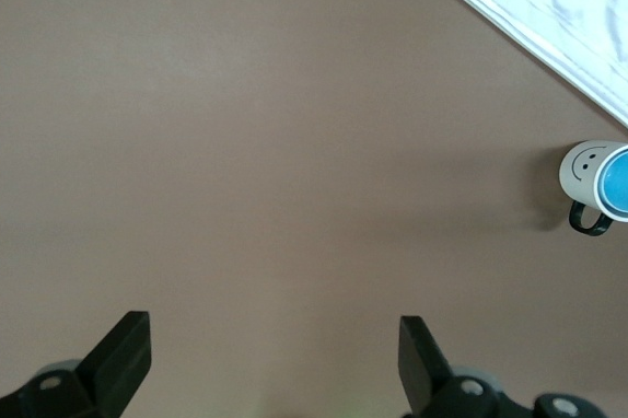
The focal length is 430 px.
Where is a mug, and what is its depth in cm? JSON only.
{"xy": [603, 175], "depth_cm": 49.9}
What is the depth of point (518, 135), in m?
0.578
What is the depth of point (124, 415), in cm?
66.4
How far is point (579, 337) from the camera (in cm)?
62.0
